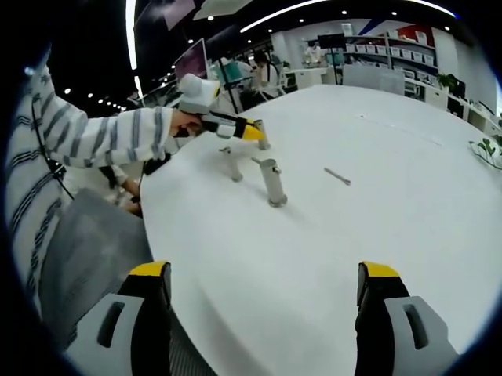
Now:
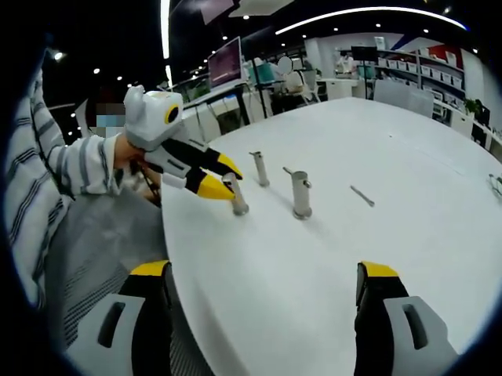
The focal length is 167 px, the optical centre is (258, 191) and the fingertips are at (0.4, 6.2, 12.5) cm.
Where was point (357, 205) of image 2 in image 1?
[332, 186]
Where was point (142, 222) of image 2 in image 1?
[128, 234]
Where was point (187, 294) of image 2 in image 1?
[182, 294]
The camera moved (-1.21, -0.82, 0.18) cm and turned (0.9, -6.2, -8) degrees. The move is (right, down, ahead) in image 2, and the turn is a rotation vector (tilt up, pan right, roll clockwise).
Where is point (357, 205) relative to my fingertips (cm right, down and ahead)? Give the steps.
In image 1: (332, 186)
Lens distortion: too large to triangulate
Depth by eye ≈ 21.2 cm
Right of the camera ≈ 14.3 cm
Down from the camera ≈ 2.0 cm
From the fingertips = (right, down, depth) - fingertips = (14.3, 2.0, 21.2) - (0.4, 6.2, 12.5) = (13.9, -4.2, 8.7) cm
Is that point where the fingertips would close? no
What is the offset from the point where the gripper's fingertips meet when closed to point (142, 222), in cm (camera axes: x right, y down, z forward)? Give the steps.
In image 1: (128, 234)
Lens distortion: too large to triangulate
Depth by eye ≈ 25.0 cm
Right of the camera ≈ -21.6 cm
Down from the camera ≈ 5.7 cm
From the fingertips = (right, down, depth) - fingertips = (-21.6, 5.7, 25.0) - (0.4, 6.2, 12.5) = (-22.0, -0.5, 12.5) cm
Is that point where the fingertips would close? no
